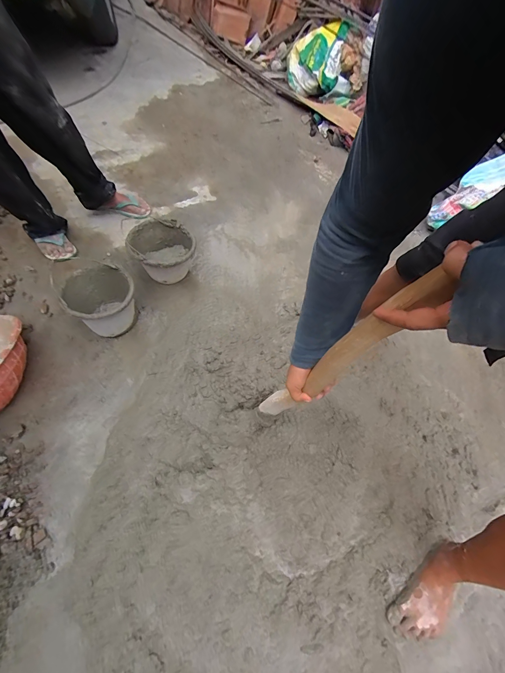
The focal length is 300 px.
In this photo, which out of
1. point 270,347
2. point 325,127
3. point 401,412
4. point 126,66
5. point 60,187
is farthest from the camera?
point 126,66

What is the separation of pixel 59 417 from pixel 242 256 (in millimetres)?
887

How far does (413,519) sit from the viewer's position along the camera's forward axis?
0.696m

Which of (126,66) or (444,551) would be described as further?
(126,66)

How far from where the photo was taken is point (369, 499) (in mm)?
712

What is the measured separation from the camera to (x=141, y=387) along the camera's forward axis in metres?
0.939

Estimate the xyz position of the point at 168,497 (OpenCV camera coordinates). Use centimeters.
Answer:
(-20.9, 39.8, 74.1)

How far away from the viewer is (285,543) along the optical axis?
697 mm

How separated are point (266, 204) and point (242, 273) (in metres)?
0.439

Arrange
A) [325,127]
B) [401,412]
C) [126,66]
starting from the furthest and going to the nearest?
1. [126,66]
2. [325,127]
3. [401,412]

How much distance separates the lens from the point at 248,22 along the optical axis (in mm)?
2067

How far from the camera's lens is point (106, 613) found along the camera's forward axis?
2.116ft

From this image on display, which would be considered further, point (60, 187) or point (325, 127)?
point (325, 127)

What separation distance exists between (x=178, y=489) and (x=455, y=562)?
63.4cm

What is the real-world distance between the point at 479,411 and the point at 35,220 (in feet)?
5.543

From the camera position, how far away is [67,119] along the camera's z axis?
97.2 centimetres

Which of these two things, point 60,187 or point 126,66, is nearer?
point 60,187

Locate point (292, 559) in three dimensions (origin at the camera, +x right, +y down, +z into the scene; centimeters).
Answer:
(9.1, 50.9, 68.2)

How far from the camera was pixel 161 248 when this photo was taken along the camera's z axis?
1.200 m

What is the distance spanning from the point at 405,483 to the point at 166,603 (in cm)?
59.5

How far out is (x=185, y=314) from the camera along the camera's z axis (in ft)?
3.597

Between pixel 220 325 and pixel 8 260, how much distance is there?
0.896 m

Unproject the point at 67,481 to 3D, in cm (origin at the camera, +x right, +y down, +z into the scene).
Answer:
(-50.4, 39.6, 81.7)
